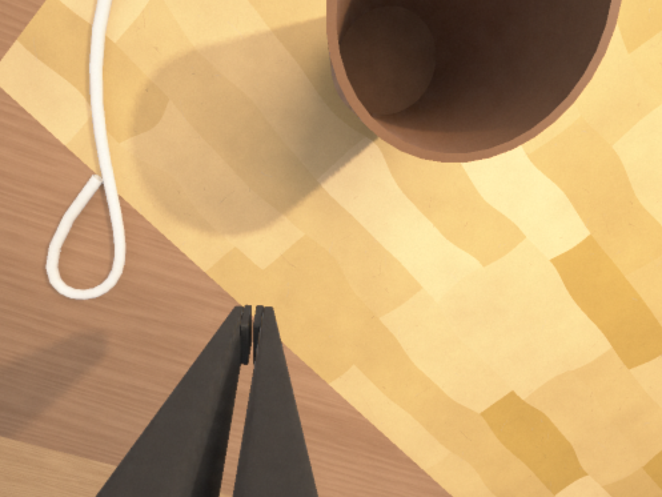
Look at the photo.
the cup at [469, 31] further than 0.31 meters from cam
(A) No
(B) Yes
A
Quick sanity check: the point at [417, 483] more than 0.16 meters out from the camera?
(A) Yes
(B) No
A
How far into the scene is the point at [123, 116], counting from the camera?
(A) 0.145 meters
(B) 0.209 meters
B
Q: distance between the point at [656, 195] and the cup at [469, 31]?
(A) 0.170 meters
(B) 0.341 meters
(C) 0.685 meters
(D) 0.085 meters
A
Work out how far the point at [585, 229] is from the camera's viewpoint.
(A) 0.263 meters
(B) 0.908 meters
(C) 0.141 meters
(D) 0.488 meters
A
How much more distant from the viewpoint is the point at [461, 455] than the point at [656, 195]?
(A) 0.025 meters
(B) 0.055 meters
B
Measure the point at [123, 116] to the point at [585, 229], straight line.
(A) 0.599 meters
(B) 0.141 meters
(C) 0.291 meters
C
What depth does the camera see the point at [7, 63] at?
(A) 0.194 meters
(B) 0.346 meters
A
